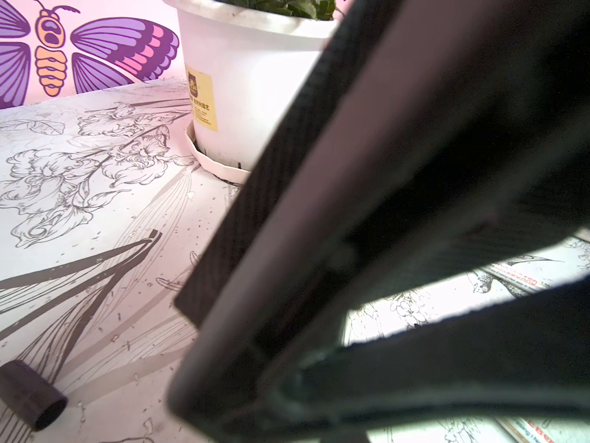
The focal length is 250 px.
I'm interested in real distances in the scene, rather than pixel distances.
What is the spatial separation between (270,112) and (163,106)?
0.222 meters

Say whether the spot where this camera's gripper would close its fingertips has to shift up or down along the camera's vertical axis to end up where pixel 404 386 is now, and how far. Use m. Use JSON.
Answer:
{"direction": "up", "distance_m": 0.030}

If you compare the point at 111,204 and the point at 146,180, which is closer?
the point at 111,204

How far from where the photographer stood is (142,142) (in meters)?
0.294

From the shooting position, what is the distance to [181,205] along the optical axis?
0.768ft

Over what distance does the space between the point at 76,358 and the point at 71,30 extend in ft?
1.312

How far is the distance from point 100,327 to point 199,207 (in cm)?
11.5

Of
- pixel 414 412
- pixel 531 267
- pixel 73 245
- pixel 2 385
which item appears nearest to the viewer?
pixel 414 412

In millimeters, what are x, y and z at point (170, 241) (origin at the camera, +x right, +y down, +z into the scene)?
(-102, 15, 204)

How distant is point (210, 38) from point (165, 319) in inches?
7.91

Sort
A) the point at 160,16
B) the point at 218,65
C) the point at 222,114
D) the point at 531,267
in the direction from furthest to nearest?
the point at 160,16 > the point at 531,267 > the point at 222,114 > the point at 218,65

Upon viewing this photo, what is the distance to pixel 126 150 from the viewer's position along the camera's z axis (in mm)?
276

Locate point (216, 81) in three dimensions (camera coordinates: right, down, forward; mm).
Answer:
(-71, -117, 221)

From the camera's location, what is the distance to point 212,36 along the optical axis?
0.194 meters

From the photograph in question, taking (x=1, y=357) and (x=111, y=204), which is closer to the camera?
(x=1, y=357)

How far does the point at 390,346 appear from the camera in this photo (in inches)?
1.39

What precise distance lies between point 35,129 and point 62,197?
0.430 ft

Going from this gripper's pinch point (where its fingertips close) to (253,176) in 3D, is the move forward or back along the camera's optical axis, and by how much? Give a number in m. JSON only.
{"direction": "back", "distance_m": 0.055}

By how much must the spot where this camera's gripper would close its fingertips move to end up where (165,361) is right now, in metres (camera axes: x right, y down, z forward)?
(-0.074, 0.027, 0.050)

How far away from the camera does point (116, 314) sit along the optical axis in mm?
158

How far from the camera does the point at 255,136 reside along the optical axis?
0.256 metres

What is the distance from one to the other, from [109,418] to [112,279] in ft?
0.264

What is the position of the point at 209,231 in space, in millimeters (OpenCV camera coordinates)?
(-76, 8, 218)

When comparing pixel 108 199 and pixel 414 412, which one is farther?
pixel 108 199

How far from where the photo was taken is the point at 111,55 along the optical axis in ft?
1.223

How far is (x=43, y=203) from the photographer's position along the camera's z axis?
0.206 metres

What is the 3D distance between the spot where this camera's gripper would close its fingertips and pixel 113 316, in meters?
0.129
